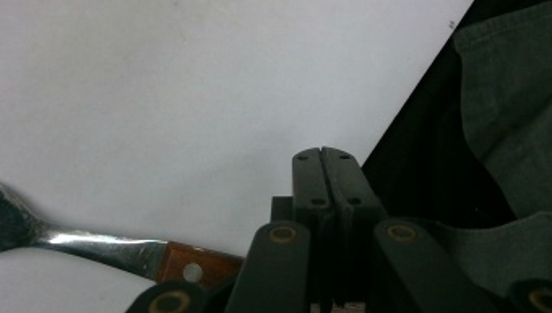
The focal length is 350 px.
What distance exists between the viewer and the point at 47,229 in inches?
4.44

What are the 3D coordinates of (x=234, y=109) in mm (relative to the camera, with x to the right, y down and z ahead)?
(-15, -17, 126)

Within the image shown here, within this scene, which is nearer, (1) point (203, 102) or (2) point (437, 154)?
(1) point (203, 102)

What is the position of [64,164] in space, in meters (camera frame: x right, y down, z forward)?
(-0.069, 0.003, 0.117)

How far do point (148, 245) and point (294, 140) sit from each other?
0.061 metres

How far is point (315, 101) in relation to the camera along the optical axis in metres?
0.130

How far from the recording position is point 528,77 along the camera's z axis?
194 mm

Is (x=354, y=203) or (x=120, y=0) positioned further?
(x=120, y=0)

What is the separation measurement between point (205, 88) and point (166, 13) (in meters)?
0.030

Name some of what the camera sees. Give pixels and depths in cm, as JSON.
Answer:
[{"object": "brown wooden handle", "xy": [213, 266], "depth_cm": 11.8}]

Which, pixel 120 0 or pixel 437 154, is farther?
pixel 437 154

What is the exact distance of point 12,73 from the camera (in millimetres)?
117

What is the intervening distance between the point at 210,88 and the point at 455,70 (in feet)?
0.474

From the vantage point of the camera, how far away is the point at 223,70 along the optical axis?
12.6 cm

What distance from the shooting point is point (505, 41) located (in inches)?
7.61

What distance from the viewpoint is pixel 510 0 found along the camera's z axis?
197 millimetres

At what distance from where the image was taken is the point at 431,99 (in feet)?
0.625
